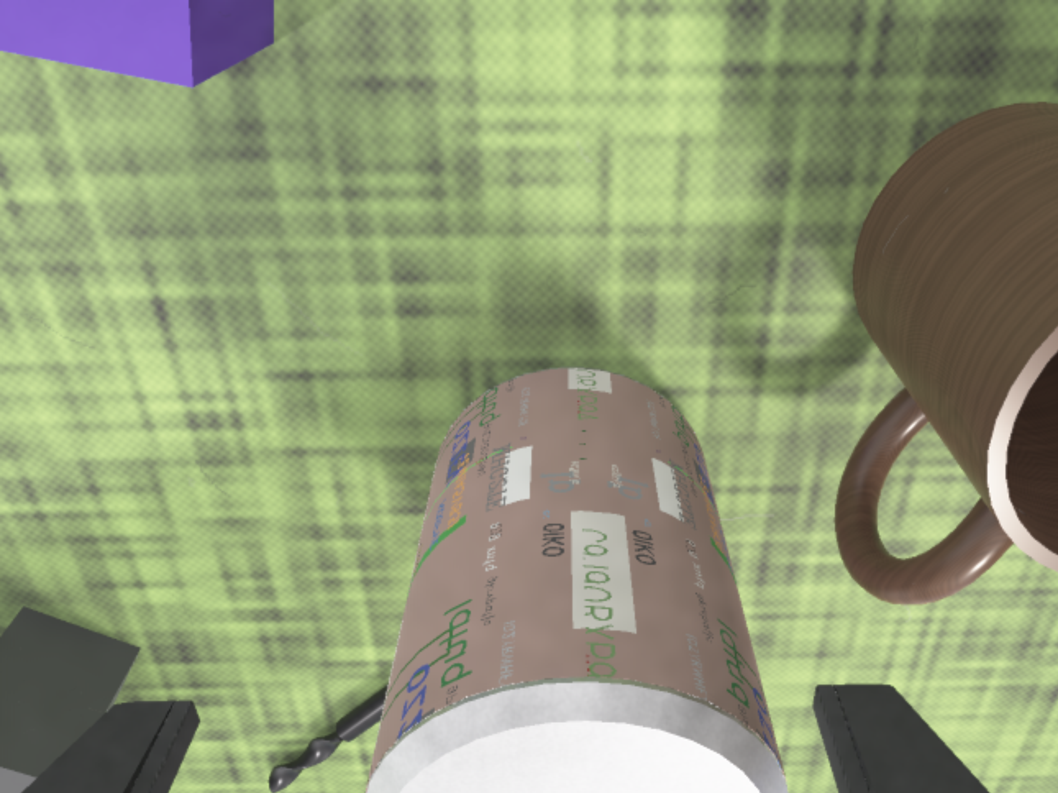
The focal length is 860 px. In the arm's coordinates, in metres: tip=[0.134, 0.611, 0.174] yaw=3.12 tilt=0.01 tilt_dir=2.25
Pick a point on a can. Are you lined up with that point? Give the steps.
Can: pixel (573, 659)
Where the gripper would land: (532, 312)
Gap right in the image ≈ 0.008 m
Gap up in the image ≈ -0.013 m
Image right, in the arm's axes = (cos(yaw), sin(yaw)) = (cos(3.12), sin(3.12)) = (-1.000, 0.022)
Image up, in the arm's axes = (-sin(yaw), cos(yaw)) = (-0.022, -1.000)
Move = gap right · image right + gap up · image up = 0.008 · (-1.000, 0.022) + (-0.013) · (-0.022, -1.000) = (-0.008, 0.013) m
New position = tip + move = (0.134, 0.611) + (-0.008, 0.013) = (0.126, 0.624) m
Distance to move = √((-0.008)² + 0.013²) = 0.015 m
Lined up (within 0.02 m)? 0.015 < 0.02, so yes
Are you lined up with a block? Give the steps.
Block: pixel (51, 692)
Where the gripper would land: (532, 312)
Gap right in the image ≈ -0.140 m
Gap up in the image ≈ -0.103 m
Image right, in the arm's axes = (cos(yaw), sin(yaw)) = (cos(3.12), sin(3.12)) = (-1.000, 0.022)
Image up, in the arm's axes = (-sin(yaw), cos(yaw)) = (-0.022, -1.000)
Move = gap right · image right + gap up · image up = -0.140 · (-1.000, 0.022) + (-0.103) · (-0.022, -1.000) = (0.142, 0.100) m
New position = tip + move = (0.134, 0.611) + (0.142, 0.100) = (0.276, 0.711) m
Distance to move = √(0.142² + 0.100²) = 0.174 m
Lined up (within 0.02 m)? 0.174 ≥ 0.02, so no
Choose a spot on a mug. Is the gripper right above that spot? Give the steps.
Mug: pixel (985, 324)
Where the gripper would land: (532, 312)
Gap right in the image ≈ 0.079 m
Gap up in the image ≈ 0.025 m
Image right, in the arm's axes = (cos(yaw), sin(yaw)) = (cos(3.12), sin(3.12)) = (-1.000, 0.022)
Image up, in the arm's axes = (-sin(yaw), cos(yaw)) = (-0.022, -1.000)
Move = gap right · image right + gap up · image up = 0.079 · (-1.000, 0.022) + 0.025 · (-0.022, -1.000) = (-0.080, -0.023) m
New position = tip + move = (0.134, 0.611) + (-0.080, -0.023) = (0.054, 0.588) m
Distance to move = √((-0.080)² + (-0.023)²) = 0.083 m
Lined up (within 0.02 m)? 0.083 ≥ 0.02, so no
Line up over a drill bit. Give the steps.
Drill bit: pixel (332, 741)
Where the gripper would land: (532, 312)
Gap right in the image ≈ -0.073 m
Gap up in the image ≈ -0.149 m
Image right, in the arm's axes = (cos(yaw), sin(yaw)) = (cos(3.12), sin(3.12)) = (-1.000, 0.022)
Image up, in the arm's axes = (-sin(yaw), cos(yaw)) = (-0.022, -1.000)
Move = gap right · image right + gap up · image up = -0.073 · (-1.000, 0.022) + (-0.149) · (-0.022, -1.000) = (0.076, 0.147) m
New position = tip + move = (0.134, 0.611) + (0.076, 0.147) = (0.210, 0.758) m
Distance to move = √(0.076² + 0.147²) = 0.165 m
Lined up to begin with (within 0.02 m)? 0.165 ≥ 0.02, so no
